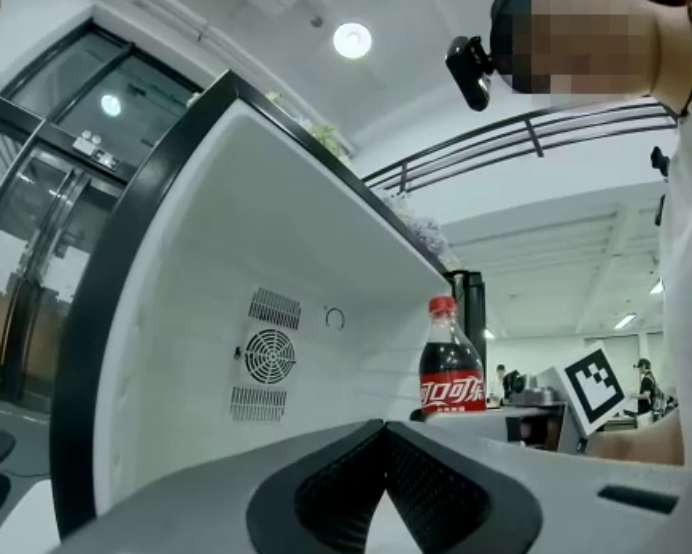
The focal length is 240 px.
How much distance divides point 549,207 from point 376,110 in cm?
320.0

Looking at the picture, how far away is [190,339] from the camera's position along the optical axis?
0.28 meters

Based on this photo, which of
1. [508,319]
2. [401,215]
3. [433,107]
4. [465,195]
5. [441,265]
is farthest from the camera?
[508,319]

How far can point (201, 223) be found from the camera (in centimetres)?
28.5

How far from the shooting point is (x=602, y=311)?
292.0 cm

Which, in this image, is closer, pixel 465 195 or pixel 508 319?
pixel 465 195

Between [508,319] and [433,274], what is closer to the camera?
[433,274]

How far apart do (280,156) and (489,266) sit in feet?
10.68

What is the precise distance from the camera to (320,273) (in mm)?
379

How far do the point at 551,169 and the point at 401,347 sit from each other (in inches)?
91.12

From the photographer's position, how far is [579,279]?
2.45 m

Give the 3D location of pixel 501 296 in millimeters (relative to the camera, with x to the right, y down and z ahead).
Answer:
(2567, 286, 3441)

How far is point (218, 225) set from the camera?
0.29m

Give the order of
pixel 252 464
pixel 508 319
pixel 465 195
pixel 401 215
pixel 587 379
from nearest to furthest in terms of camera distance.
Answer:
pixel 252 464 → pixel 587 379 → pixel 401 215 → pixel 465 195 → pixel 508 319

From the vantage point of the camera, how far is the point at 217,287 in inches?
12.81

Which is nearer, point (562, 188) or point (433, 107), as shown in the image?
point (562, 188)

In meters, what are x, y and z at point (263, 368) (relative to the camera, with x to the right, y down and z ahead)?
(-0.128, 0.135, 0.344)

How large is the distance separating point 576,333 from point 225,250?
6744 mm

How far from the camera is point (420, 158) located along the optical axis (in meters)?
2.86

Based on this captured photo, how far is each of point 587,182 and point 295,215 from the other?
7.601 ft

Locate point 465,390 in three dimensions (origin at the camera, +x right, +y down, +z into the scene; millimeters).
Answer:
(103, 100, 179)

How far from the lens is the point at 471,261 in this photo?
2839mm

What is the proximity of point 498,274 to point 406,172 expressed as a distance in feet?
6.11
